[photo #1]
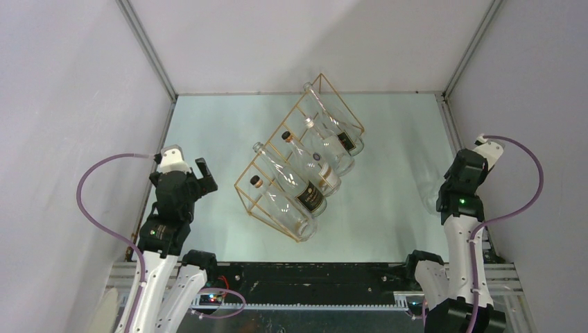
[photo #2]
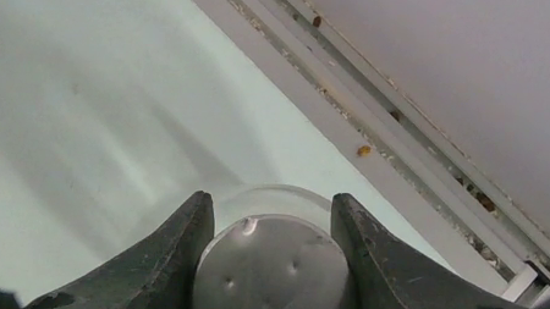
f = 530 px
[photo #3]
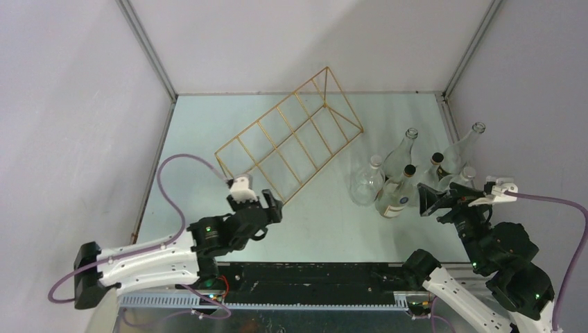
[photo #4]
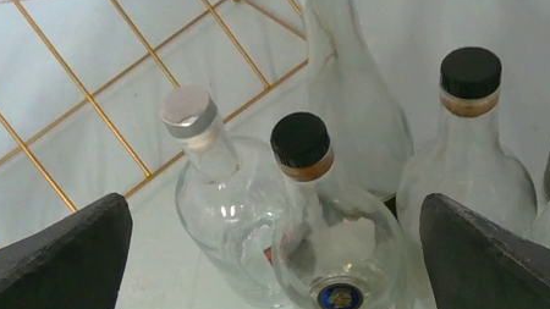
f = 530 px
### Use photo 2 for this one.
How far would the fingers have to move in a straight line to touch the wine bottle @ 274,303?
About 4.9 cm.

